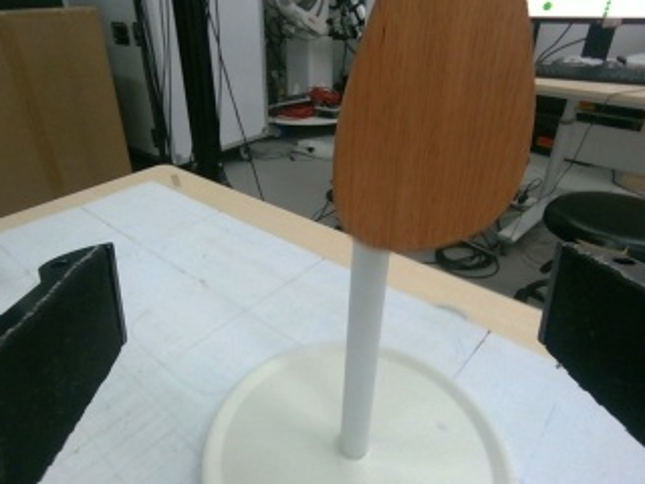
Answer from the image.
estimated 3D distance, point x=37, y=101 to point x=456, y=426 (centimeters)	195.9
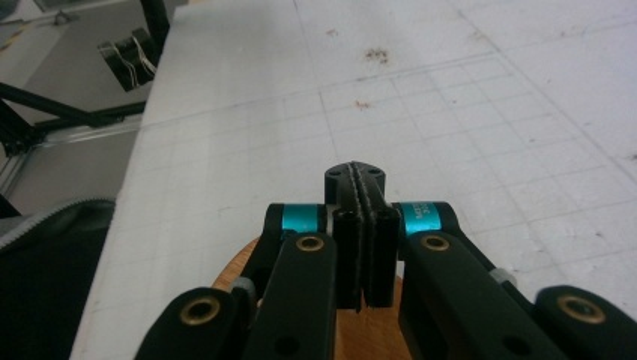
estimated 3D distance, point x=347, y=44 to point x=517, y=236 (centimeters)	18.1
